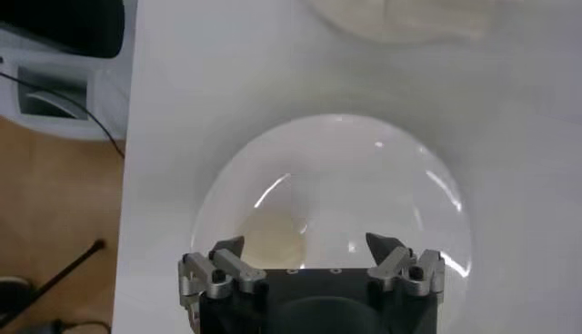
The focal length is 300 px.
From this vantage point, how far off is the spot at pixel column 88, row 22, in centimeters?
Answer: 71.4 centimeters or so.
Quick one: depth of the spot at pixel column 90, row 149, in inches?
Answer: It's 39.6 inches away.
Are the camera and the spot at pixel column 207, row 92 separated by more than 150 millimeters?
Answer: yes
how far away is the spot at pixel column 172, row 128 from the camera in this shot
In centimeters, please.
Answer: The spot at pixel column 172, row 128 sits about 32.8 centimeters away.
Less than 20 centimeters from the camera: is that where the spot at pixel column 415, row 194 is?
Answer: no
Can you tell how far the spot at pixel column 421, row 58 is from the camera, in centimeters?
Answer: Depth: 35.3 centimeters.
